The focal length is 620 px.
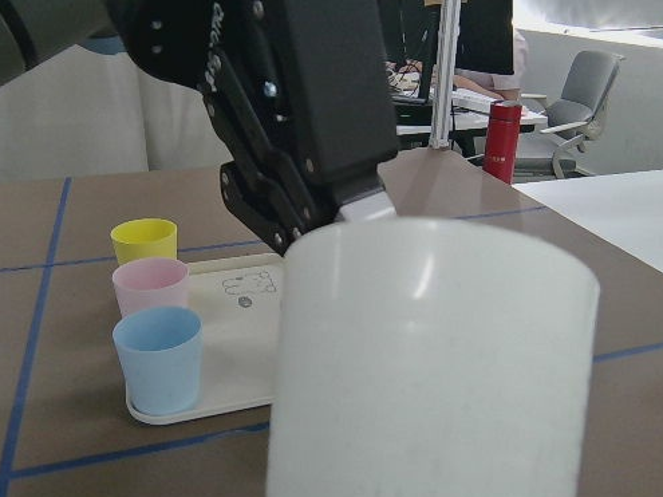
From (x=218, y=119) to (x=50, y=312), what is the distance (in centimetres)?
54.6

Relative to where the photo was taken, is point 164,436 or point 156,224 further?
point 156,224

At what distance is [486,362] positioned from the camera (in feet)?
0.42

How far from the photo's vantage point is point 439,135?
137.8cm

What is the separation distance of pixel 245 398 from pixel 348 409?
0.48m

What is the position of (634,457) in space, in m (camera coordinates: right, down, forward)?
(0.257, 0.178, 0.526)

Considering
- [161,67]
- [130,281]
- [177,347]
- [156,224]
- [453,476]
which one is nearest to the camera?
[453,476]

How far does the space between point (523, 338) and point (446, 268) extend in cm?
2.2

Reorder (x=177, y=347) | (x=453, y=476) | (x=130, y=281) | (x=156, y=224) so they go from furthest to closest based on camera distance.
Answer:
(x=156, y=224) → (x=130, y=281) → (x=177, y=347) → (x=453, y=476)

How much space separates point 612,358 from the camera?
658 mm

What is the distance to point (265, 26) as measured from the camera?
0.22m

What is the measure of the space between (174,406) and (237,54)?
392 mm

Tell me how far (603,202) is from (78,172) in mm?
1359

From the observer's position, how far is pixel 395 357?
130mm

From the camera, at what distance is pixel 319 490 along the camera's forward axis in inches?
5.29

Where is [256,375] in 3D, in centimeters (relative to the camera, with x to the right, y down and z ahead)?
(-7.5, 12.8, 62.4)

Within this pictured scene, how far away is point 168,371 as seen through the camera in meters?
0.53

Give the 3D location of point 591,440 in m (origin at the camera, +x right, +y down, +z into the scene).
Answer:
(0.229, 0.169, 0.545)

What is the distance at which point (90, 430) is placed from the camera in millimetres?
550

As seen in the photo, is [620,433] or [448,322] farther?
[620,433]

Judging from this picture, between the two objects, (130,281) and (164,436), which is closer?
(164,436)

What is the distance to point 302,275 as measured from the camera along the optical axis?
0.15 meters

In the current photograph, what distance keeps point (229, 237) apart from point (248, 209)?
0.65 m
